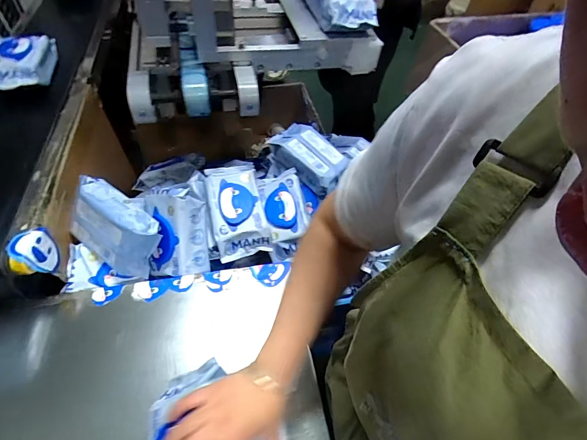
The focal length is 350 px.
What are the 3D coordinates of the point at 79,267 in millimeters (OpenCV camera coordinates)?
(-414, 92, 676)

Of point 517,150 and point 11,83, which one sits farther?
point 11,83

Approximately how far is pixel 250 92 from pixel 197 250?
1.189 feet

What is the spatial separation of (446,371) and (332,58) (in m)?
0.78

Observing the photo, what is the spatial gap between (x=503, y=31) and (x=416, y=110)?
104.5cm

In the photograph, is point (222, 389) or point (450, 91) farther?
point (222, 389)

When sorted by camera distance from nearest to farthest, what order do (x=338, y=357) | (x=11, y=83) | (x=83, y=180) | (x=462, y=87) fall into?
(x=462, y=87)
(x=338, y=357)
(x=83, y=180)
(x=11, y=83)

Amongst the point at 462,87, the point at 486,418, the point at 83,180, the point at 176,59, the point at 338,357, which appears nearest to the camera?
the point at 486,418

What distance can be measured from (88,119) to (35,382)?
2.301ft

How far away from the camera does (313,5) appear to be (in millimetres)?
827

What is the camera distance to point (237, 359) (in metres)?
0.62

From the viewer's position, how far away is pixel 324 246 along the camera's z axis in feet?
1.30

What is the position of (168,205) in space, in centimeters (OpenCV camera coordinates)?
(-24.3, -2.8, 67.6)

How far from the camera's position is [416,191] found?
0.24 meters

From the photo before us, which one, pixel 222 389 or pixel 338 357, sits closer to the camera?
pixel 222 389

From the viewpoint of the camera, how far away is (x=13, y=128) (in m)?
0.99

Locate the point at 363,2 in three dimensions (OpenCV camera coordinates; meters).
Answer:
(0.150, -0.467, 0.750)

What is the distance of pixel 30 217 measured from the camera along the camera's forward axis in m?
0.62

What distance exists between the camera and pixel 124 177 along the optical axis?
45.48 inches

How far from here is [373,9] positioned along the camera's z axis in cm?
75.7

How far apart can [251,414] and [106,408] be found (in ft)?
0.99

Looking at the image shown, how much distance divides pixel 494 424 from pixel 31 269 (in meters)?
0.67

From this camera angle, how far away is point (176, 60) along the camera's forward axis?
80.0 centimetres
